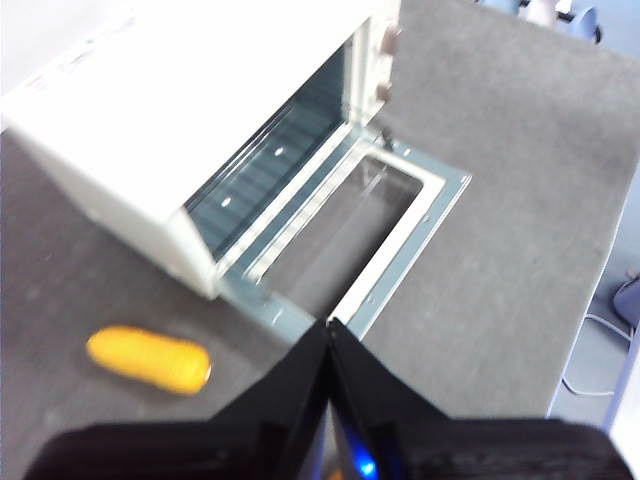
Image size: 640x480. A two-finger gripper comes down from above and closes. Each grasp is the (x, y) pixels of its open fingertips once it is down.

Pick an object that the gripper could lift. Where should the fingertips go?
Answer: [[139, 389], [164, 331]]

